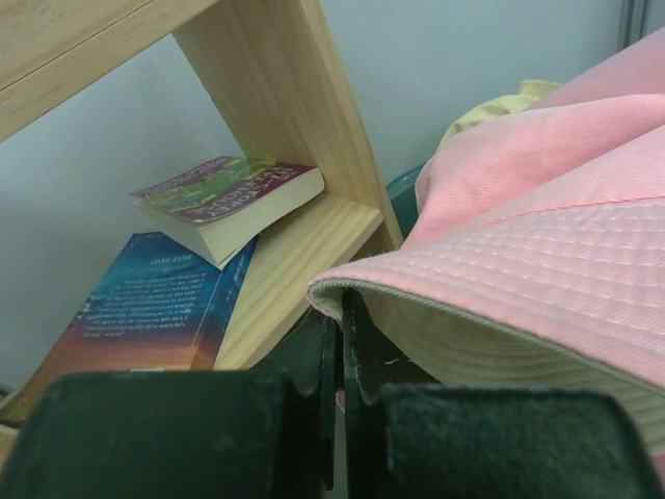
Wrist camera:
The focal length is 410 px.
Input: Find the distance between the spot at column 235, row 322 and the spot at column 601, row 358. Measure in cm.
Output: roughly 29.9 centimetres
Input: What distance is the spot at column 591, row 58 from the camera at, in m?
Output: I'd say 0.745 metres.
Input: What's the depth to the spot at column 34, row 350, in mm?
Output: About 585 millimetres.
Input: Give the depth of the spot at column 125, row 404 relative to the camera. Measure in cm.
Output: Somewhere near 3.3 centimetres.
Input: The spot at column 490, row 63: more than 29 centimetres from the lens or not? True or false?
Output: True
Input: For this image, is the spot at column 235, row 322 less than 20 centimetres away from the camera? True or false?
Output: False
